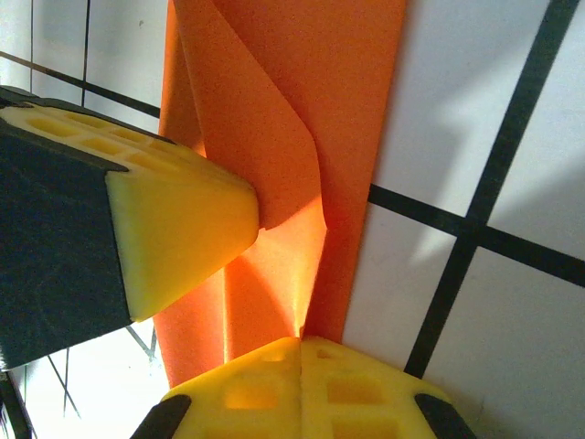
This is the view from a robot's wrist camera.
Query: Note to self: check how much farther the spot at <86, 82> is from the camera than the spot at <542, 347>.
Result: 12 centimeters
